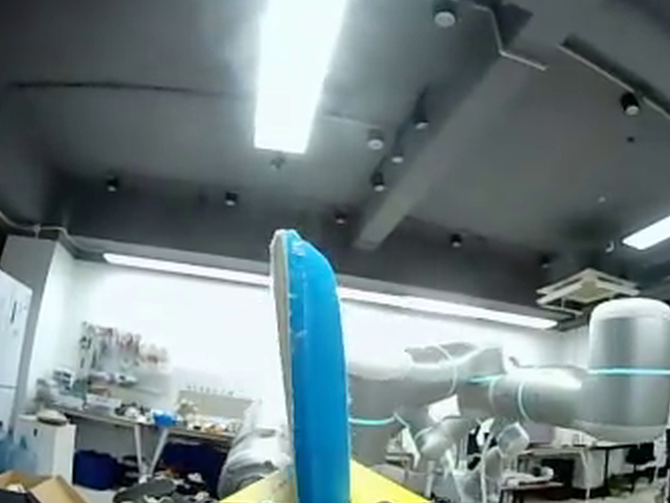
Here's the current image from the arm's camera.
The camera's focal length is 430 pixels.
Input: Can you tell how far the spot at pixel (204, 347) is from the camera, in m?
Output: 4.626 m
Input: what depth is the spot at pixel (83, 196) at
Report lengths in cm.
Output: 455.5 cm
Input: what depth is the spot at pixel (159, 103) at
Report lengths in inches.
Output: 130.9 in
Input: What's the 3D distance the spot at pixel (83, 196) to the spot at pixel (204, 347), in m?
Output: 2.413 m
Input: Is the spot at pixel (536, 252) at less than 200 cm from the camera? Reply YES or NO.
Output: NO
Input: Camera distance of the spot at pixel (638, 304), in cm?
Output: 43.2 cm
